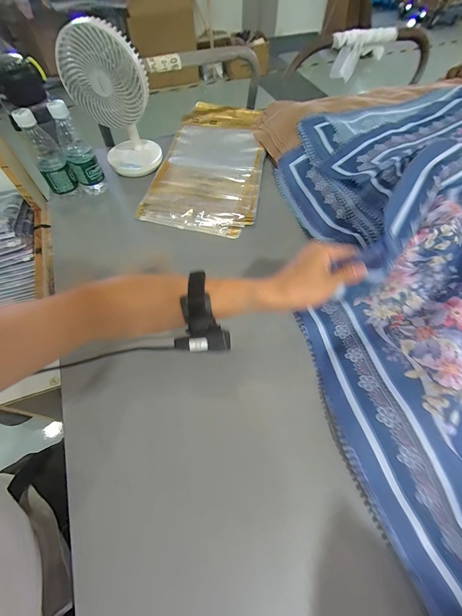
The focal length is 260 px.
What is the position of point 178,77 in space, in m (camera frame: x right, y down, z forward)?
(-0.413, -1.816, 2.042)

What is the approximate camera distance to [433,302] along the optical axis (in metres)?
0.393

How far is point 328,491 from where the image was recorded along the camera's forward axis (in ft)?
1.176

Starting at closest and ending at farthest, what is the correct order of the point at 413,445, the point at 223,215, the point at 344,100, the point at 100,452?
the point at 413,445 < the point at 100,452 < the point at 223,215 < the point at 344,100

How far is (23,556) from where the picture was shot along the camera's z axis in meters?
0.267

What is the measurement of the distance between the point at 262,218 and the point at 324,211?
132 mm

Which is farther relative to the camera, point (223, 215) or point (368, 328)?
point (223, 215)

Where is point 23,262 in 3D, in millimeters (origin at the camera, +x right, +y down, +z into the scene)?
(-422, -92, 527)

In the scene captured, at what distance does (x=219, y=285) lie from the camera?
1.029ft

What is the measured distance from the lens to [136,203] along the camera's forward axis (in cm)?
60.4

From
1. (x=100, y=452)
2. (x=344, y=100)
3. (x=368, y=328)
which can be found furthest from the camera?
(x=344, y=100)

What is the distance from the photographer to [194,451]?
39.8 cm

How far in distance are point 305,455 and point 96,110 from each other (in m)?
0.764

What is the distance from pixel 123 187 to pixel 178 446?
23.14 inches

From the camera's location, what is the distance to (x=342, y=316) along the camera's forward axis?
0.442m

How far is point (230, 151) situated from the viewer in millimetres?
660

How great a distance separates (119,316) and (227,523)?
32.0cm

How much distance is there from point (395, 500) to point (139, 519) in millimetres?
329

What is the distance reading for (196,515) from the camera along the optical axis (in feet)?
1.200

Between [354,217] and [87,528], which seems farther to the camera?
[354,217]

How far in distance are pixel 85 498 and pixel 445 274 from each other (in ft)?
2.030

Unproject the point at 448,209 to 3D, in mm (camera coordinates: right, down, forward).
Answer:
(373, -169, 444)

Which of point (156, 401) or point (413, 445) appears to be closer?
point (413, 445)
